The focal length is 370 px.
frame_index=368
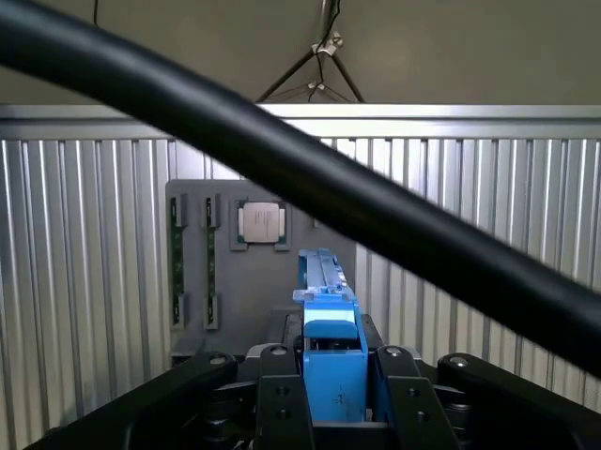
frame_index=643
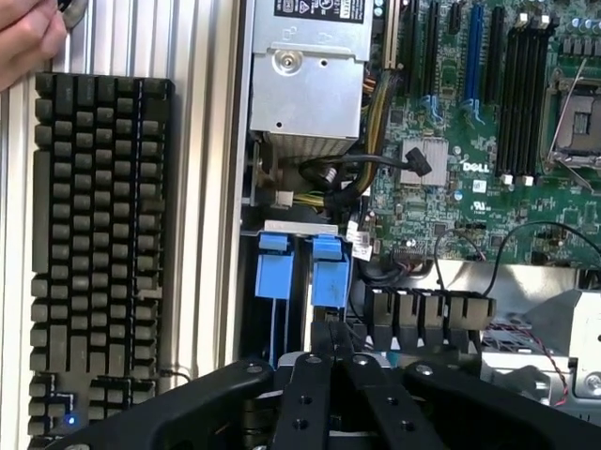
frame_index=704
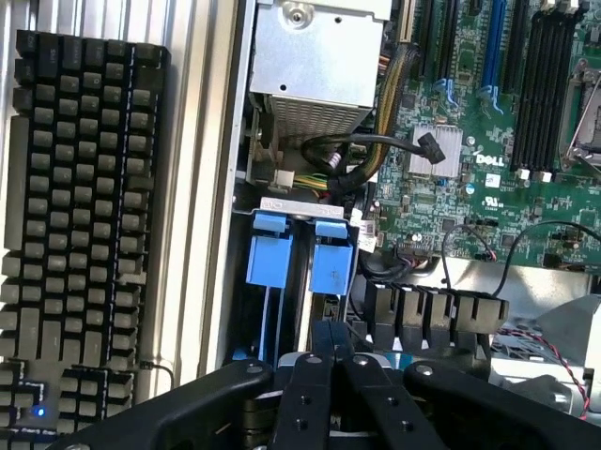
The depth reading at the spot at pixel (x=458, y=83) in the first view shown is 124.2 cm.
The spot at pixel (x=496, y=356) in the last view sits 27.2 cm from the camera.
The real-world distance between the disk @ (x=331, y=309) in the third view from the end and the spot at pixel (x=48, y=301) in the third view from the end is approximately 41.4 cm.
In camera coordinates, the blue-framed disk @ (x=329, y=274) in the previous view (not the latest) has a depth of 22.4 cm.
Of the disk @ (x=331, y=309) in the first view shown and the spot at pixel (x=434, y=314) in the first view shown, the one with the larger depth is the spot at pixel (x=434, y=314) in the first view shown.
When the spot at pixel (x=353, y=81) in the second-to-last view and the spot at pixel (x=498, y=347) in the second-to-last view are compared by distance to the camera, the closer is the spot at pixel (x=353, y=81) in the second-to-last view.
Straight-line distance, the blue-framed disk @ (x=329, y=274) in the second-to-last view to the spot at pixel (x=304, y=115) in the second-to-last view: 9.5 cm.
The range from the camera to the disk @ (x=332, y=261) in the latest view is 19.8 cm.
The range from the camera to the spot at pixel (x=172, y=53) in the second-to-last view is 36.9 cm.
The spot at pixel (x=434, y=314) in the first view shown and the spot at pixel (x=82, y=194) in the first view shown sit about 42.2 cm from each other.
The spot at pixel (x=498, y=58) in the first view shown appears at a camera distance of 123.9 cm.
